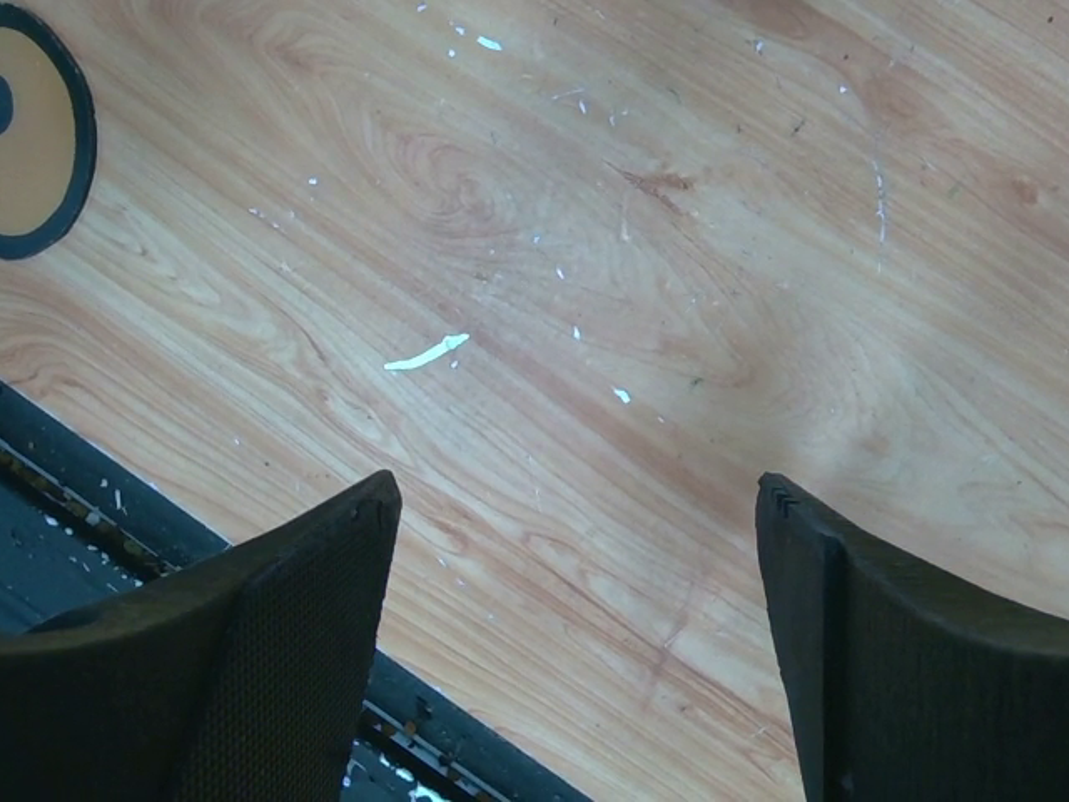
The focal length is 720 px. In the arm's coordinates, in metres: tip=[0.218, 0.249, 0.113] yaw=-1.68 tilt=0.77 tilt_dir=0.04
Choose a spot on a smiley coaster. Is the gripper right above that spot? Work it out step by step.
Smiley coaster: pixel (2, 134)
Where the gripper would land: (634, 420)
Error right in the image ~ -0.241 m
Error up in the image ~ 0.104 m
Image right, in the arm's axes = (cos(yaw), sin(yaw)) = (cos(-1.68), sin(-1.68)) = (-0.109, -0.994)
Image up, in the arm's axes = (-sin(yaw), cos(yaw)) = (0.994, -0.109)
Move = error right * image right + error up * image up = -0.241 * (-0.109, -0.994) + 0.104 * (0.994, -0.109) = (0.130, 0.228) m
Goal = tip + move = (0.218, 0.249) + (0.130, 0.228) = (0.348, 0.477) m
Distance to move = sqrt(0.130**2 + 0.228**2) = 0.262 m
Lined up (within 0.02 m)? 0.262 >= 0.02, so no
